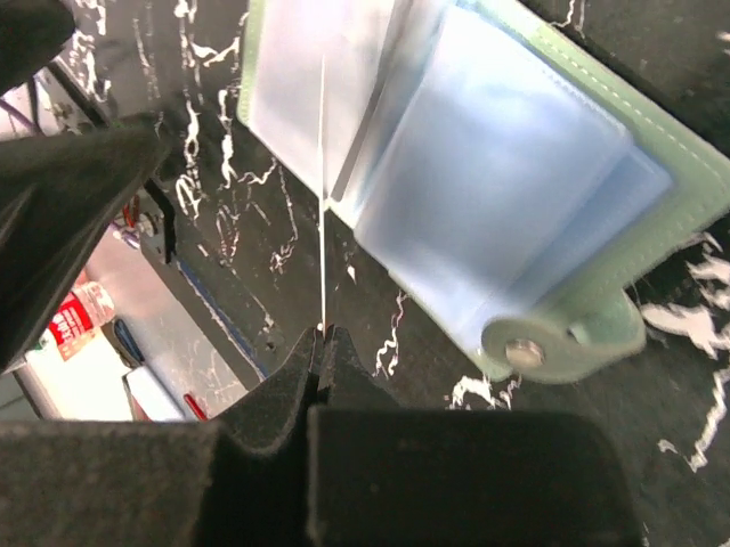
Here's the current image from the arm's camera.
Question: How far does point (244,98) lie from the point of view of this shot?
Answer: 8.5 inches

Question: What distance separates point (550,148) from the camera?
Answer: 5.0 inches

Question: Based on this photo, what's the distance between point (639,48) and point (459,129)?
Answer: 1.9 inches

